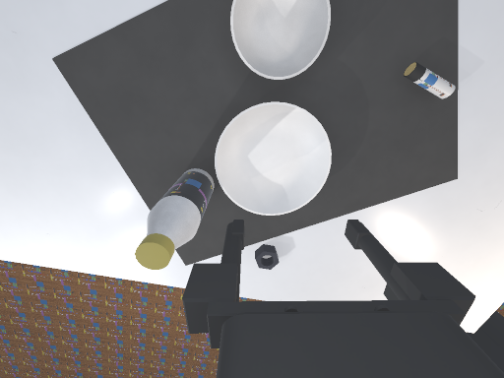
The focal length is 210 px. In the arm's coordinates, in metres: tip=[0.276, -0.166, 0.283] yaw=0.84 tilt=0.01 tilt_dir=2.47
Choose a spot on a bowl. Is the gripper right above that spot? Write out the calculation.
Bowl: pixel (273, 158)
Going straight down, the gripper lands at: (270, 159)
Gap right in the image: about 0.004 m
Gap up in the image: about 0.001 m
Image right, in the arm's axes = (cos(yaw), sin(yaw)) = (cos(0.84), sin(0.84)) = (0.667, 0.745)
Image up, in the arm's axes = (-sin(yaw), cos(yaw)) = (-0.745, 0.667)
Move = gap right * image right + gap up * image up = 0.004 * (0.667, 0.745) + 0.001 * (-0.745, 0.667) = (0.002, 0.004) m
Goal = tip + move = (0.276, -0.166) + (0.002, 0.004) = (0.278, -0.162) m
Length of the move = sqrt(0.002^2 + 0.004^2) = 0.004 m
Lined up (within 0.02 m)? 0.004 < 0.02, so yes
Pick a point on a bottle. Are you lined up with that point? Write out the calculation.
Bottle: pixel (175, 219)
Going straight down, the gripper lands at: (270, 159)
Gap right in the image: about -0.106 m
Gap up in the image: about -0.026 m
Image right, in the arm's axes = (cos(yaw), sin(yaw)) = (cos(0.84), sin(0.84)) = (0.667, 0.745)
Image up, in the arm's axes = (-sin(yaw), cos(yaw)) = (-0.745, 0.667)
Move = gap right * image right + gap up * image up = -0.106 * (0.667, 0.745) + (-0.026) * (-0.745, 0.667) = (-0.051, -0.096) m
Goal = tip + move = (0.276, -0.166) + (-0.051, -0.096) = (0.225, -0.262) m
Length of the move = sqrt((-0.051)^2 + (-0.096)^2) = 0.109 m
Lined up (within 0.02 m)? 0.109 >= 0.02, so no
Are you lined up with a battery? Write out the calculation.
Battery: pixel (429, 80)
Going straight down, the gripper lands at: (270, 159)
Gap right in the image: about 0.199 m
Gap up in the image: about 0.110 m
Image right, in the arm's axes = (cos(yaw), sin(yaw)) = (cos(0.84), sin(0.84)) = (0.667, 0.745)
Image up, in the arm's axes = (-sin(yaw), cos(yaw)) = (-0.745, 0.667)
Move = gap right * image right + gap up * image up = 0.199 * (0.667, 0.745) + 0.110 * (-0.745, 0.667) = (0.051, 0.222) m
Goal = tip + move = (0.276, -0.166) + (0.051, 0.222) = (0.327, 0.056) m
Length of the move = sqrt(0.051^2 + 0.222^2) = 0.228 m
Lined up (within 0.02 m)? 0.228 >= 0.02, so no
